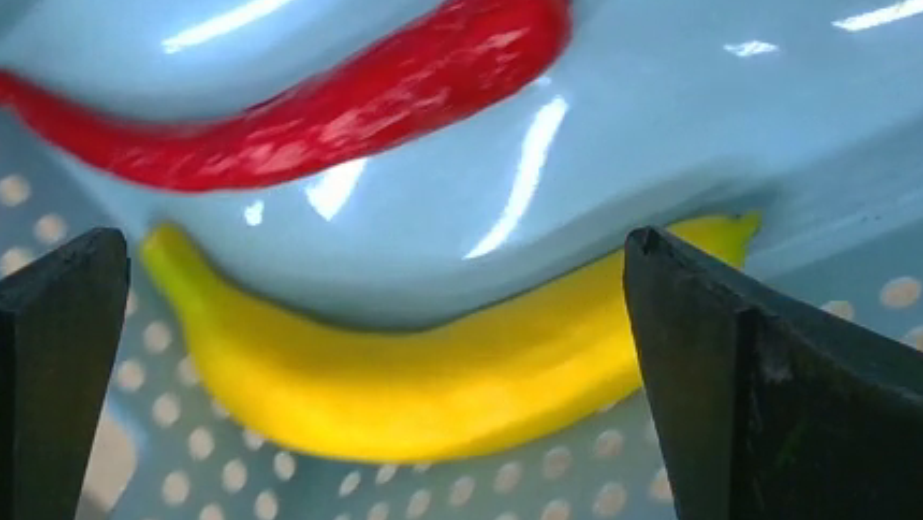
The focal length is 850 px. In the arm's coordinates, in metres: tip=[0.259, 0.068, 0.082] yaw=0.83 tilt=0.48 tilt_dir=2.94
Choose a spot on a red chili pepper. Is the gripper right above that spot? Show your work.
Red chili pepper: at (469, 54)
Where the gripper would land: (431, 131)
Offset right in the image ≈ 0.007 m
Offset up in the image ≈ 0.019 m
Image right, in the arm's axes = (cos(yaw), sin(yaw)) = (cos(0.83), sin(0.83)) = (0.675, 0.738)
Image up, in the arm's axes = (-sin(yaw), cos(yaw)) = (-0.738, 0.675)
Move = offset right × image right + offset up × image up = 0.007 × (0.675, 0.738) + 0.019 × (-0.738, 0.675) = (-0.009, 0.018) m
Goal = tip + move = (0.259, 0.068) + (-0.009, 0.018) = (0.250, 0.086) m
Distance to move = √((-0.009)² + 0.018²) = 0.02012 m
Lined up (within 0.02 m)? 0.02012 ≥ 0.02, so no
